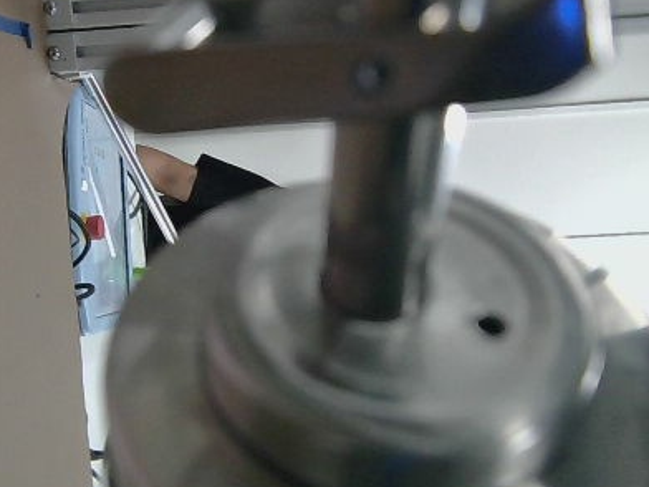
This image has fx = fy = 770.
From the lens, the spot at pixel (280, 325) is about 11.9 cm away.
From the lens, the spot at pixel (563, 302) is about 12.3 cm away.
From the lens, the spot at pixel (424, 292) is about 12.4 cm away.
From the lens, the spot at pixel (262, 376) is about 11.1 cm away.
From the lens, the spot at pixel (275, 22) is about 10.2 cm away.
